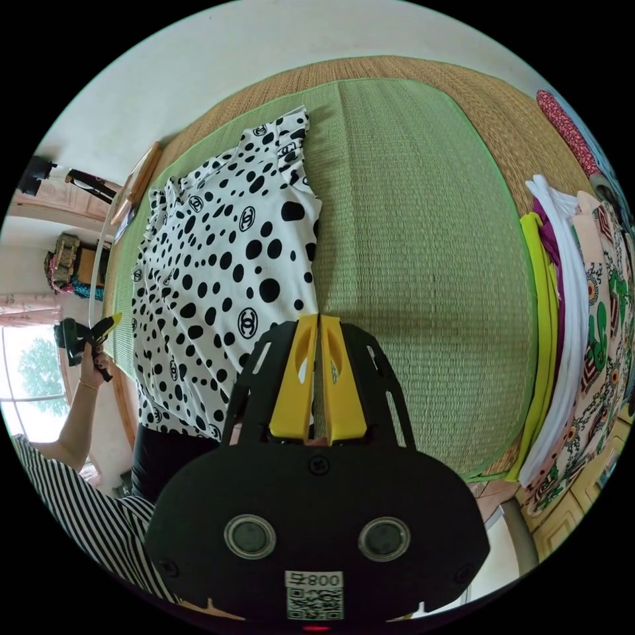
what's the real distance the point at (231, 299) to the point at (456, 446)
[cm] Just the number. -> 32.9
Could you check which is nearer to the camera, the point at (456, 446) or the point at (249, 196)? -> point at (456, 446)
Please tell me the depth of the point at (188, 302) as seen from the camera. [cm] Just the number. -> 26.2
What depth would a depth sensor at the camera report for the point at (231, 299) in cm? Just the number. -> 23.3
What's the range from the camera to the point at (196, 245) in cm? Just the number. -> 26.1
camera to the point at (200, 243) distance pls
[cm] Just the number. -> 25.8
